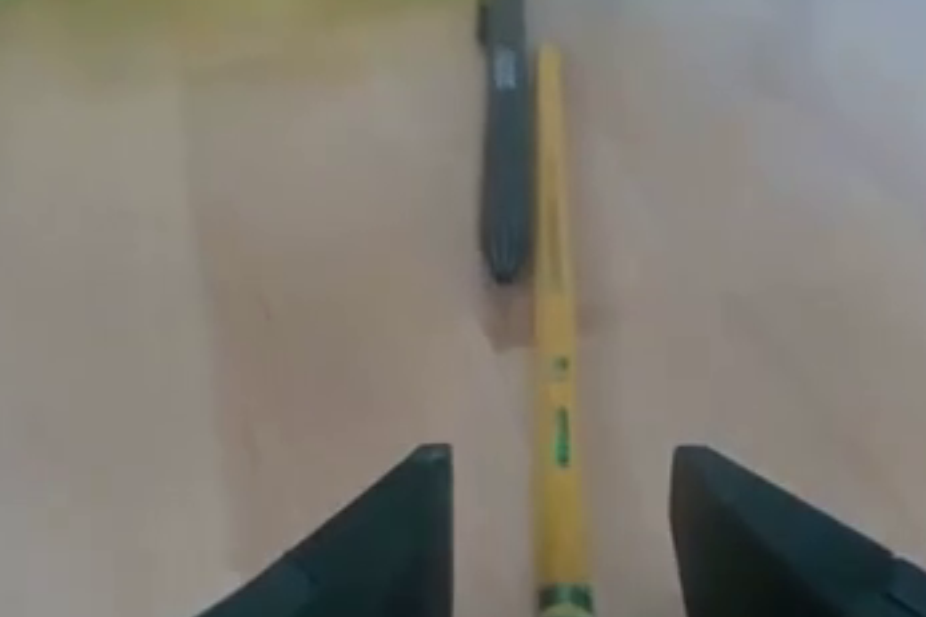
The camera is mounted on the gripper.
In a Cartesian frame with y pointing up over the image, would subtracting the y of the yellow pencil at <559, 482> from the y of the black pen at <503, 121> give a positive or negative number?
positive
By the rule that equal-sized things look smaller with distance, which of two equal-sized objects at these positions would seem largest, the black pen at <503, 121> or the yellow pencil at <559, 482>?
the yellow pencil
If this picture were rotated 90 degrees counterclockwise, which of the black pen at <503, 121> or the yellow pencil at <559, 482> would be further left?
the black pen
